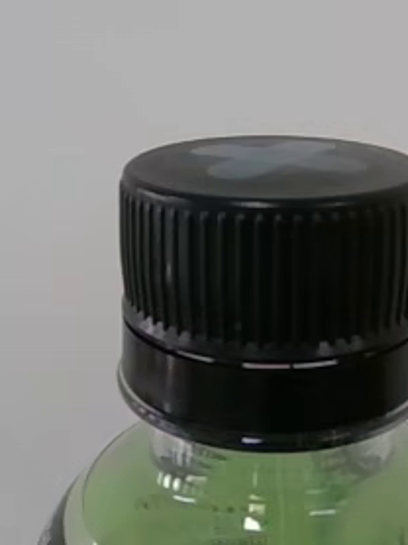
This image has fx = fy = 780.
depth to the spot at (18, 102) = 36.9 cm
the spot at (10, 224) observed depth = 38.1 cm
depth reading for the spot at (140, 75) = 35.0 cm
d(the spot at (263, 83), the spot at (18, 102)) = 11.5 cm
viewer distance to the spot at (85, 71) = 35.7 cm
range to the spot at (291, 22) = 32.5 cm
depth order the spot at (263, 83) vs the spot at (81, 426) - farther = the spot at (81, 426)
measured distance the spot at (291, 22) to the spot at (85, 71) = 9.4 cm
